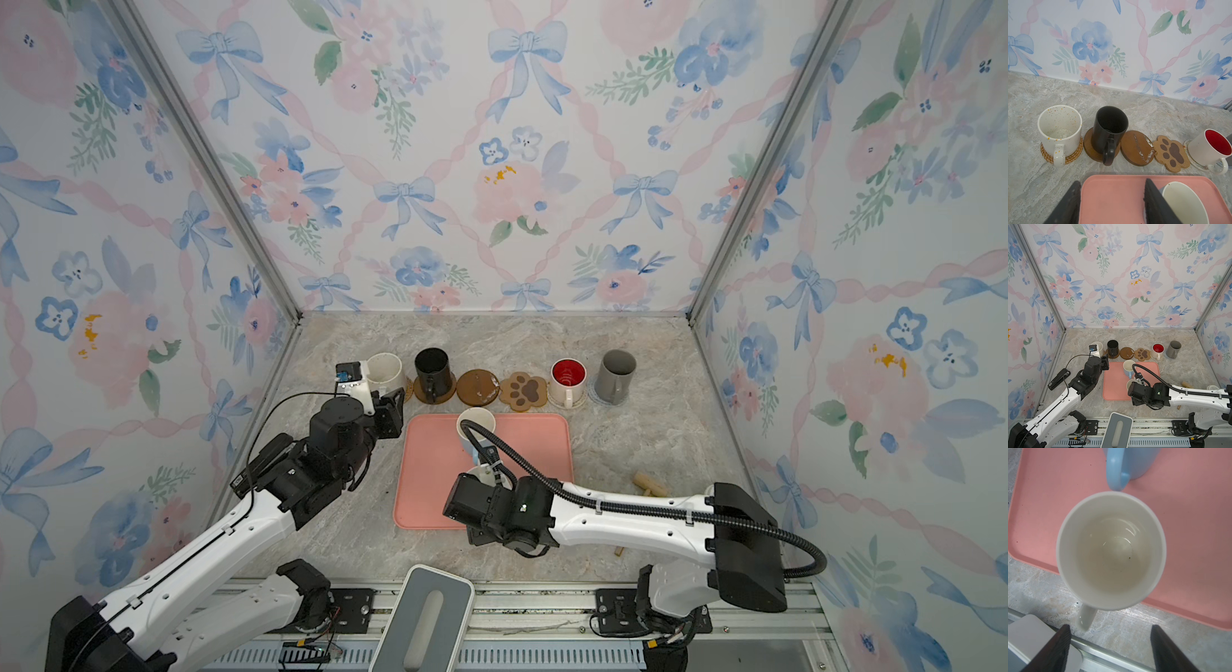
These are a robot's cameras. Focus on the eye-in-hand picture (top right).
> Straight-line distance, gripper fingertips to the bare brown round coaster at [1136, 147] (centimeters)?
29.6 centimeters from the fingertips.
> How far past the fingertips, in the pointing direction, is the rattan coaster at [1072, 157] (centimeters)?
It's 17.6 centimeters.
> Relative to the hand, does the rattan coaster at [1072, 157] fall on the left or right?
Left.
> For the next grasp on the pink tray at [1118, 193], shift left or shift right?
Confirmed: right.
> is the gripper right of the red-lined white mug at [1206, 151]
nope
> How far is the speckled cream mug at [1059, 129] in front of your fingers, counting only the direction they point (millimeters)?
Estimated 228 millimeters.
